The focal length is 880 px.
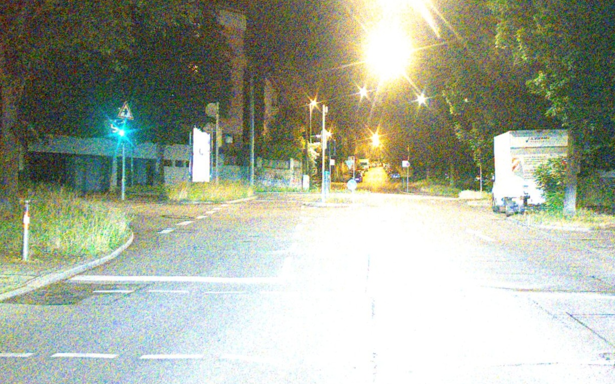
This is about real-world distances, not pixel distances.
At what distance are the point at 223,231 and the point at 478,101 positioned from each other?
2440cm

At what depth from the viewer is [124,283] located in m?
12.5

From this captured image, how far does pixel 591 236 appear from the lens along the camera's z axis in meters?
21.9

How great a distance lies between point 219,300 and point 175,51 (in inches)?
1615

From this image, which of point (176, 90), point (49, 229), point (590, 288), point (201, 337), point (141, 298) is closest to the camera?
point (201, 337)

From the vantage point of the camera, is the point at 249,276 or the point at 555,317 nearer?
the point at 555,317

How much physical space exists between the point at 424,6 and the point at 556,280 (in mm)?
33597

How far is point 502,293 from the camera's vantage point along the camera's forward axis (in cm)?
1151

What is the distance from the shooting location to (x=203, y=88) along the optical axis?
49.8 metres

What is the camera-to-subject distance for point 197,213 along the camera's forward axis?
3066cm

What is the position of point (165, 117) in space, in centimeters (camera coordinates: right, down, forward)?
(-780, -394, 4949)

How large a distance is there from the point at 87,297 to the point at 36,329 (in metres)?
2.13

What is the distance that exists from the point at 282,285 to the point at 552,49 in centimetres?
1692

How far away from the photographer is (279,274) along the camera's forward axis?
13516mm

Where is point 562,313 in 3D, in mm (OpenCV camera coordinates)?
(2892, 1321, 9815)

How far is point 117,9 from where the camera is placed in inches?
814

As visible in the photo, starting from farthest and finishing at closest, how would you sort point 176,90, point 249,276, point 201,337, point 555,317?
point 176,90 → point 249,276 → point 555,317 → point 201,337

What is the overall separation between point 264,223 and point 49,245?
10.6 meters

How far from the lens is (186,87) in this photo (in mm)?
49268

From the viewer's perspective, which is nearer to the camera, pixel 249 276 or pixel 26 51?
pixel 249 276

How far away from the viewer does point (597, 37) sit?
27.4 m

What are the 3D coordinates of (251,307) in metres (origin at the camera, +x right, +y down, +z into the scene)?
(-0.63, 1.25, 10.23)

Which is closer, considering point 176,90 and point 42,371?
point 42,371
